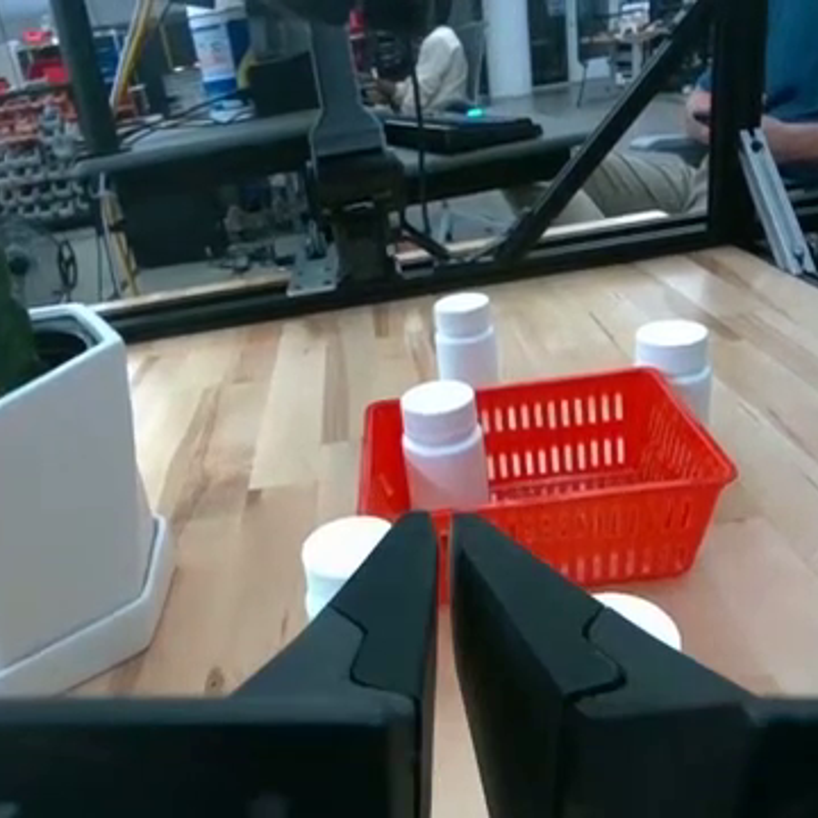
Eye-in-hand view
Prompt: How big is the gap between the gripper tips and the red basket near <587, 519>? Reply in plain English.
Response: The red basket near <587, 519> sits 219 mm from the gripper's fingertips.

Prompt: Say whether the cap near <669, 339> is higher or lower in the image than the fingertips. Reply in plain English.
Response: The cap near <669, 339> is higher in the image.

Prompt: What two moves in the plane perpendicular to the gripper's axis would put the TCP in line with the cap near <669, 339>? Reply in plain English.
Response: To line the gripper up with the cap near <669, 339> in its own frame, it should move 146 mm to the right and 40 mm down.

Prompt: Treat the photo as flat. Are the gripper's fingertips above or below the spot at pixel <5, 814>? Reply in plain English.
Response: The gripper's fingertips appear above the spot at pixel <5, 814> in the photo.

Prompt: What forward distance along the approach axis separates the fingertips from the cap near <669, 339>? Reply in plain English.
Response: The axial distance from the jaws to the cap near <669, 339> is 287 mm.

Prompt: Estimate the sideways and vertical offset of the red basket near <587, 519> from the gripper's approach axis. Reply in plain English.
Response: In the gripper's own frame, pointing the fingers straight at the red basket near <587, 519> calls for a shift of 79 mm to the right and 92 mm down.

